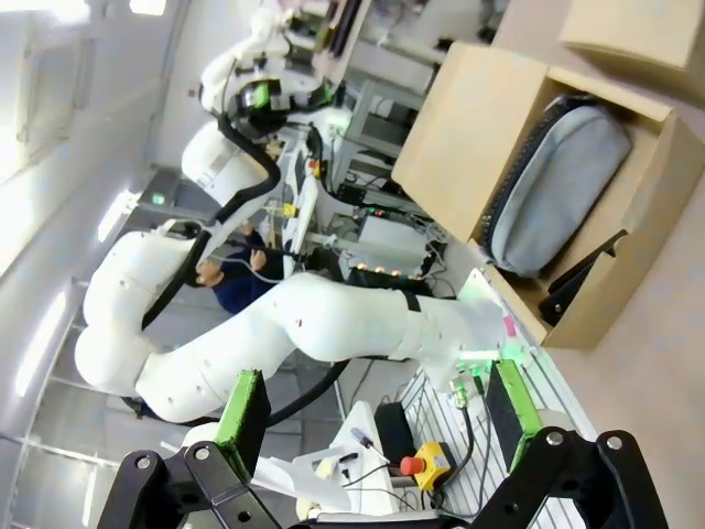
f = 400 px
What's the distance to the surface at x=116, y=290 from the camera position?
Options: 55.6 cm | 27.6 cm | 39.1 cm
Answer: 55.6 cm
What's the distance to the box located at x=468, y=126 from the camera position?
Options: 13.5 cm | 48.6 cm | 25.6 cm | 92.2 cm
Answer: 48.6 cm
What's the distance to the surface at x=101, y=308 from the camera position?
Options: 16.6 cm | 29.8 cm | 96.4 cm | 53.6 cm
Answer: 53.6 cm
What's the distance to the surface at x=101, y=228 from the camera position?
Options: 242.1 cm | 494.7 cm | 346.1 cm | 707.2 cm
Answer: 346.1 cm
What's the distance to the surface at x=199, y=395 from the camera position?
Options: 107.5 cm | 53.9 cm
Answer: 53.9 cm
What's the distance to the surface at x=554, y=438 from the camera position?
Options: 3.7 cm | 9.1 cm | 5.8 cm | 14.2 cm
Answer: 9.1 cm
